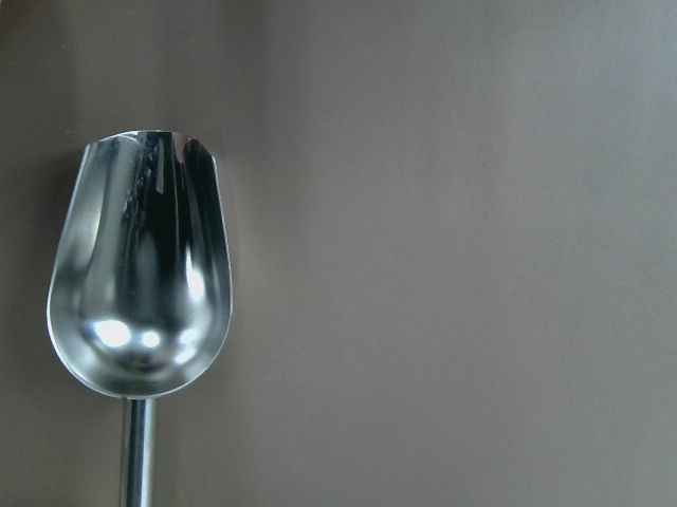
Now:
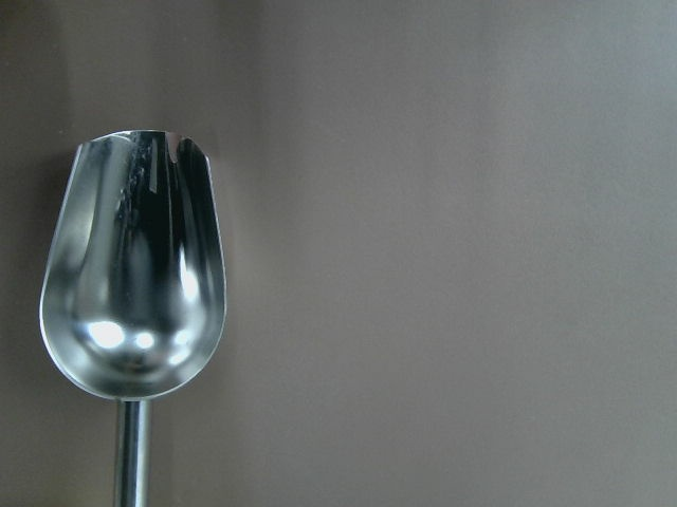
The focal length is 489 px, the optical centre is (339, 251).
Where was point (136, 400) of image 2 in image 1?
[143, 399]
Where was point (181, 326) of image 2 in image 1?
[187, 326]
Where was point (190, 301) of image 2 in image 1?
[196, 300]
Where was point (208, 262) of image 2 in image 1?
[214, 262]
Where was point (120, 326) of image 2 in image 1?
[126, 325]
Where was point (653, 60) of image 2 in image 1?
[657, 62]
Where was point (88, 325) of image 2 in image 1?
[94, 324]
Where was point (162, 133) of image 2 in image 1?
[168, 133]
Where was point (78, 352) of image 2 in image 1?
[85, 351]
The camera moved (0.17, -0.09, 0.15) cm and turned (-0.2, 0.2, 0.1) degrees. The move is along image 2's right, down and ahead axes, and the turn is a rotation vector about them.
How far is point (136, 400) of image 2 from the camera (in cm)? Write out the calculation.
Same point in image 1: (143, 399)
Lens distortion: small
With the camera's turn undone = (143, 399) rotated by (0.2, -0.2, -0.1) degrees = (141, 398)
Disparity in x = 141 − 136 = 5 px, too small to triangulate
Estimated depth ≈ 26.3 cm
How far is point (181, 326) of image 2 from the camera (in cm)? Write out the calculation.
Same point in image 1: (187, 326)
Lens distortion: small
With the camera's turn undone = (187, 326) rotated by (0.2, -0.2, -0.1) degrees = (185, 325)
Disparity in x = 185 − 181 = 4 px, too small to triangulate
Estimated depth ≈ 27.3 cm
